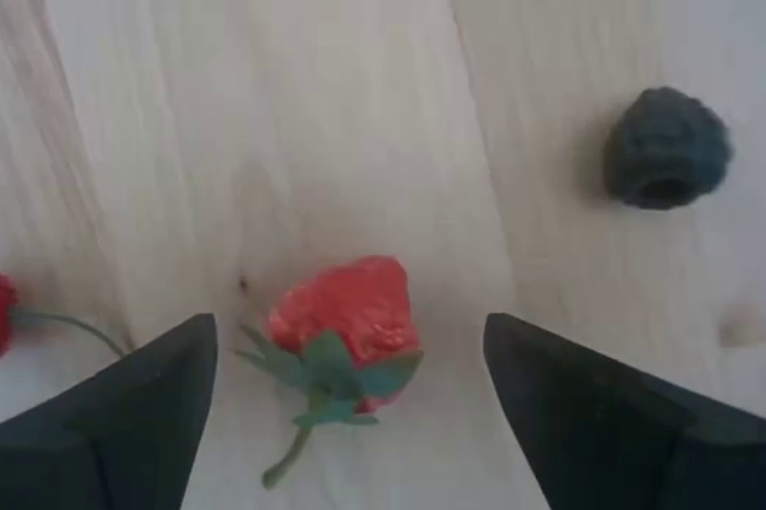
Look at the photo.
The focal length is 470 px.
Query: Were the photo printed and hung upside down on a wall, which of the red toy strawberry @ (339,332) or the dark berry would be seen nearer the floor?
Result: the dark berry
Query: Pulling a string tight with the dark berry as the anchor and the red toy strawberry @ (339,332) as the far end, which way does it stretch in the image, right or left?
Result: left
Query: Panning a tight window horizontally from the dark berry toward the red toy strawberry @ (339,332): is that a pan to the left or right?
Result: left
